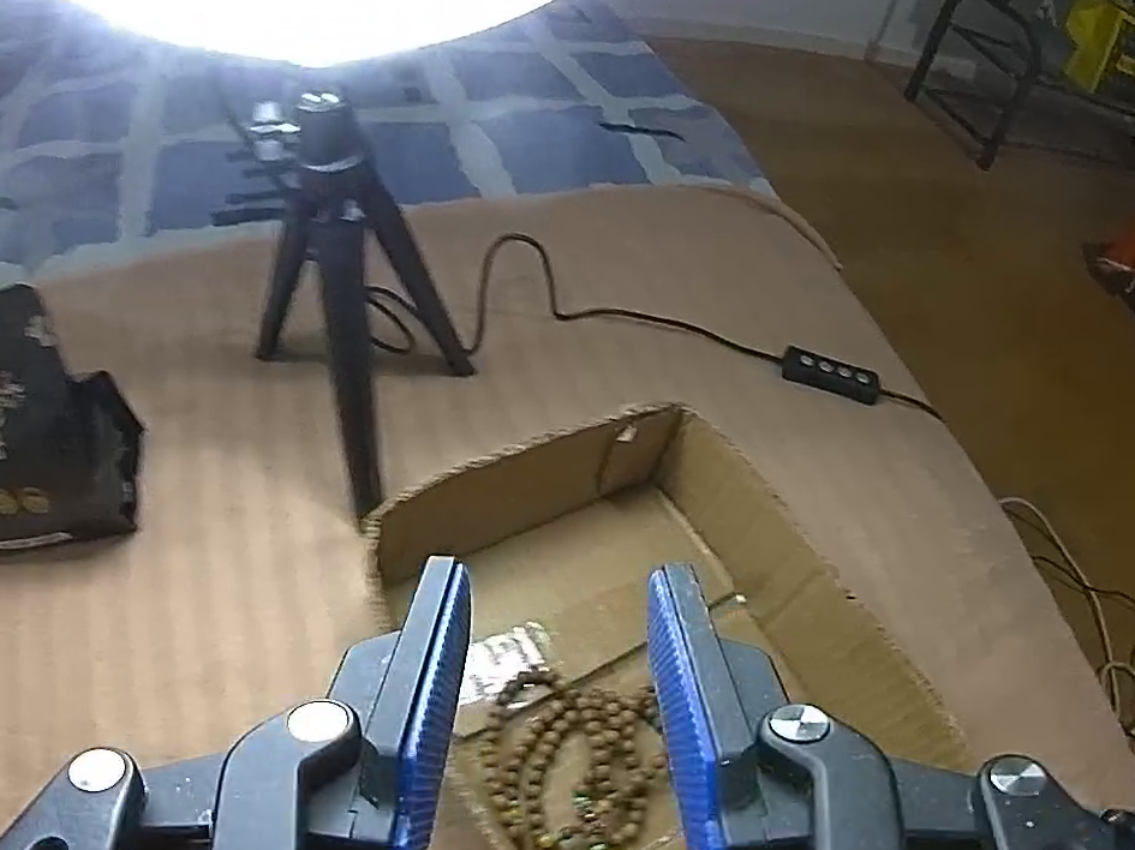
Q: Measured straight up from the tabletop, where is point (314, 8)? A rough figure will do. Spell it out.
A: nine inches
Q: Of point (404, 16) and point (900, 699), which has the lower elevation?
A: point (900, 699)
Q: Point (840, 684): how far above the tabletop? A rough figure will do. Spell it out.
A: one inch
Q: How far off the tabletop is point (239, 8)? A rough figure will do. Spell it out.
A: nine inches
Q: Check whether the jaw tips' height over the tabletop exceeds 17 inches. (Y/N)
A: N
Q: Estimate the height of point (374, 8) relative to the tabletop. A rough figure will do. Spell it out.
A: nine inches
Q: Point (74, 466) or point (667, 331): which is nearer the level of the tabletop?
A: point (667, 331)
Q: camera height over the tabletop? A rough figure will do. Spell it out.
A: thirteen inches
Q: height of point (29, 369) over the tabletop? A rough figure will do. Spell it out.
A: four inches
